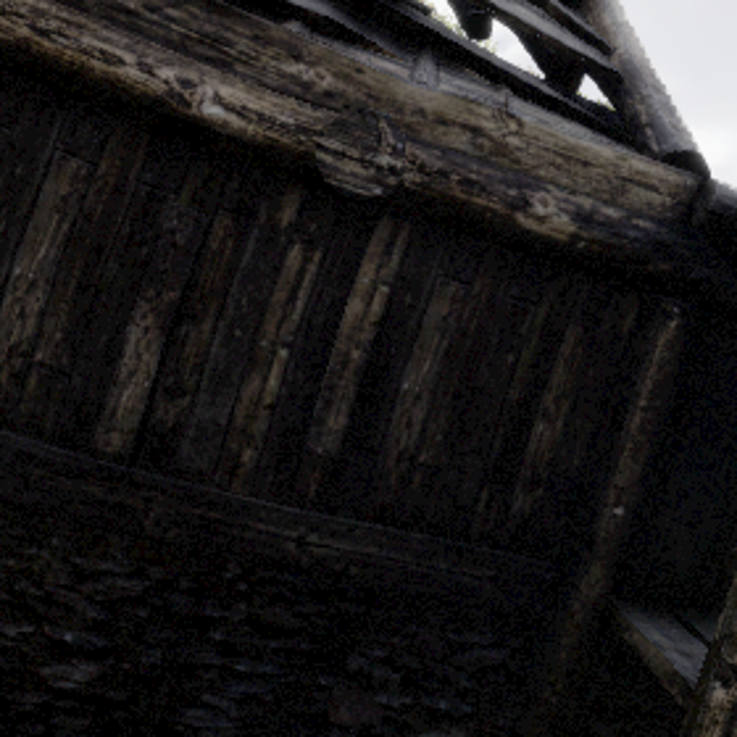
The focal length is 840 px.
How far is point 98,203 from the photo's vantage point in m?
5.66

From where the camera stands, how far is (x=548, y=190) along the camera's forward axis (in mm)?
5748

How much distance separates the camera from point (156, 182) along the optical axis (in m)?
5.68

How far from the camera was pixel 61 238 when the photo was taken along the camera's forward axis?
5.64 m

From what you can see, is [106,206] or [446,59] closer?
[106,206]

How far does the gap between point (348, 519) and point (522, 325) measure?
1.77 metres

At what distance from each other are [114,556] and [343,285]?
225 cm

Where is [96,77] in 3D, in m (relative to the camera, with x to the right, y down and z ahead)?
(-1.52, -1.63, 5.58)

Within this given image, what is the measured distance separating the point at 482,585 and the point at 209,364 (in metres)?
2.31

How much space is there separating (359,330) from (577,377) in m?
1.53

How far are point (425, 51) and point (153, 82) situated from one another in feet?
7.21

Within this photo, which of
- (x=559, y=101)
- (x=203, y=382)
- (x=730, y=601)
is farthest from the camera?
(x=559, y=101)

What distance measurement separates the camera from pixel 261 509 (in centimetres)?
552

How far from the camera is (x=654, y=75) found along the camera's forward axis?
741 centimetres

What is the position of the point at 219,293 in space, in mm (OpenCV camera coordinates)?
(-894, -430, 5673)

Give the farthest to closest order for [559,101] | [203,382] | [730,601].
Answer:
1. [559,101]
2. [203,382]
3. [730,601]

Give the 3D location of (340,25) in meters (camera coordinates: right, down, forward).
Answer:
(-0.13, -2.29, 6.31)

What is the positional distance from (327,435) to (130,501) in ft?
4.19

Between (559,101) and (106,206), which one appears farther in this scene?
(559,101)

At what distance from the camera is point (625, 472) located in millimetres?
5681

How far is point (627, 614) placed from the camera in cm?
532

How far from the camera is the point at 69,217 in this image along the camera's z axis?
222 inches
